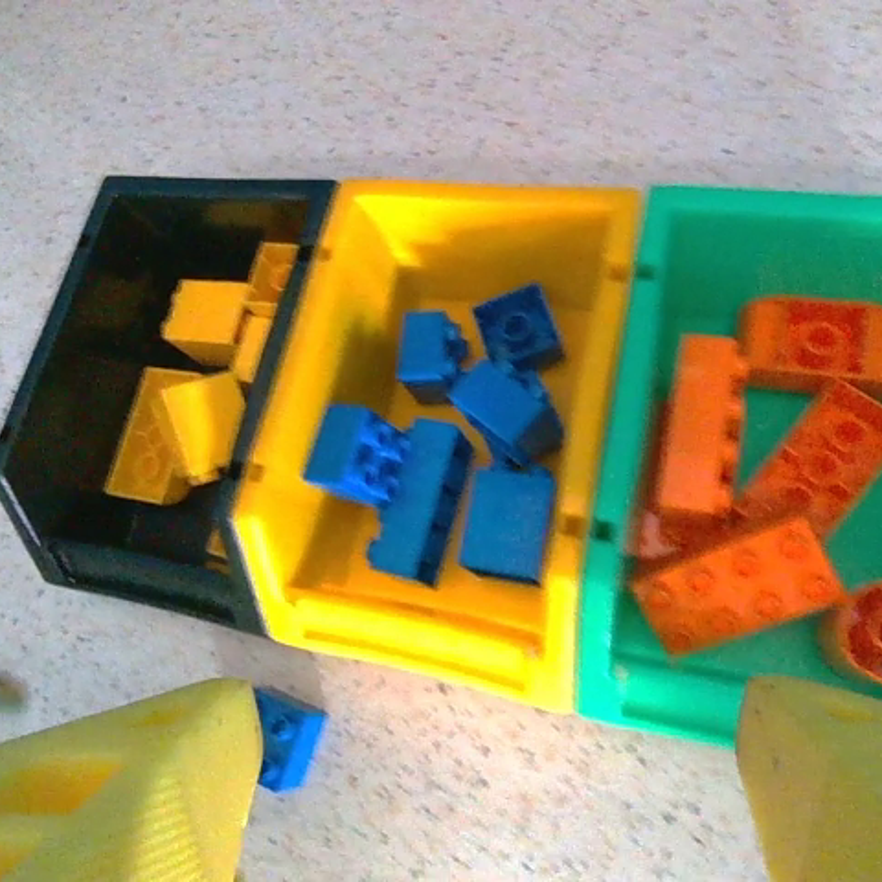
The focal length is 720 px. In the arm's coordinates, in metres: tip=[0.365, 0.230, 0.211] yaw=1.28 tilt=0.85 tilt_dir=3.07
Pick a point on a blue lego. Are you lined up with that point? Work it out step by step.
Blue lego: at (407, 550)
Where the gripper would land if lowered vertically: (609, 717)
Gap right in the image: about -0.072 m
Gap up in the image: about 0.061 m
Image right, in the arm's axes = (cos(yaw), sin(yaw)) = (cos(1.28), sin(1.28)) = (0.287, 0.958)
Image up, in the arm's axes = (-sin(yaw), cos(yaw)) = (-0.958, 0.287)
Move = gap right * image right + gap up * image up = -0.072 * (0.287, 0.958) + 0.061 * (-0.958, 0.287) = (-0.079, -0.051) m
Target = tip + move = (0.365, 0.230) + (-0.079, -0.051) = (0.286, 0.179) m
Distance to move = sqrt((-0.079)^2 + (-0.051)^2) = 0.094 m
Lined up (within 0.02 m)? 0.094 >= 0.02, so no
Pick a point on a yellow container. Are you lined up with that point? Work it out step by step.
Yellow container: at (403, 247)
Where the gripper would land if lowered vertically: (609, 717)
Gap right in the image: about -0.073 m
Gap up in the image: about 0.188 m
Image right, in the arm's axes = (cos(yaw), sin(yaw)) = (cos(1.28), sin(1.28)) = (0.287, 0.958)
Image up, in the arm's axes = (-sin(yaw), cos(yaw)) = (-0.958, 0.287)
Move = gap right * image right + gap up * image up = -0.073 * (0.287, 0.958) + 0.188 * (-0.958, 0.287) = (-0.201, -0.016) m
Target = tip + move = (0.365, 0.230) + (-0.201, -0.016) = (0.164, 0.214) m
Distance to move = sqrt((-0.201)^2 + (-0.016)^2) = 0.202 m
Lined up (within 0.02 m)? 0.202 >= 0.02, so no
